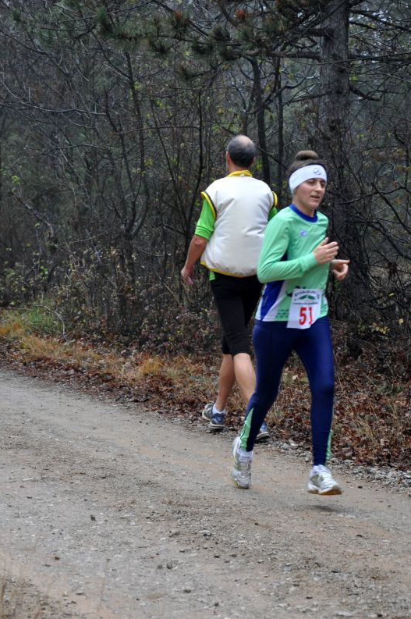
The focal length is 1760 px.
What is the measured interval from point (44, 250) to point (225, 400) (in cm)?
2131

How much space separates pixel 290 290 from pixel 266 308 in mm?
229

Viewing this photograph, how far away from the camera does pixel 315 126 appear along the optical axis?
71.7 feet

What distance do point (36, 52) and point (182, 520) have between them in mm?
25597

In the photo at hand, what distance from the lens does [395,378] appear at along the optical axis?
18318 mm

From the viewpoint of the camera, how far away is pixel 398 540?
972cm

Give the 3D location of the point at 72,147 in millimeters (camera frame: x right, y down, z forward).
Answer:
(-2543, -3111, 33690)

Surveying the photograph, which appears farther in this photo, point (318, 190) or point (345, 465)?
point (345, 465)

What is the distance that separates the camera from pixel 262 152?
80.2ft

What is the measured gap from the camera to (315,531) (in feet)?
32.5

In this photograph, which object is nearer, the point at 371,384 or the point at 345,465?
the point at 345,465

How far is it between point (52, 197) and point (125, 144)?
34.5ft

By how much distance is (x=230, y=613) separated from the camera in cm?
755

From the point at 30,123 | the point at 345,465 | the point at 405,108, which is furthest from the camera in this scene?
the point at 30,123

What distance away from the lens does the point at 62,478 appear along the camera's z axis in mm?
12173

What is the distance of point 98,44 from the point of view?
3058cm

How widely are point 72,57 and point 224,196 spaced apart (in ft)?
69.3

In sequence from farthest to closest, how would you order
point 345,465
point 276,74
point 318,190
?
point 276,74, point 345,465, point 318,190

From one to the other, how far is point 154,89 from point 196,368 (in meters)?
7.49

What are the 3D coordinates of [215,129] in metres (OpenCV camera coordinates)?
(0.14, -2.55, 24.82)

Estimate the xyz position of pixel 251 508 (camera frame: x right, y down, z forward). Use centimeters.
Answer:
(28, 123, 1085)

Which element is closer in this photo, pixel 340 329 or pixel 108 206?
pixel 340 329

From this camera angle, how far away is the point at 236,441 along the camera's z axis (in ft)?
38.7
